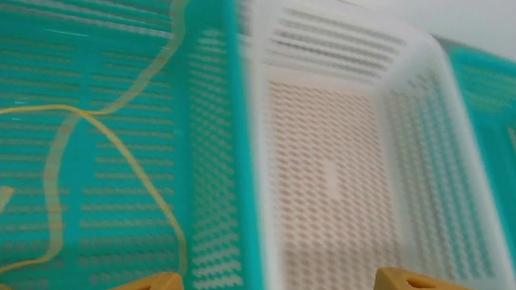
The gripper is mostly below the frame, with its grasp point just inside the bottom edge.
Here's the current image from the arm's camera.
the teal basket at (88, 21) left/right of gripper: left
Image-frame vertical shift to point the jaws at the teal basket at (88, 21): up
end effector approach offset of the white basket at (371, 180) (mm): 315
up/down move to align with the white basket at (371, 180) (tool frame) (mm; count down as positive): 146
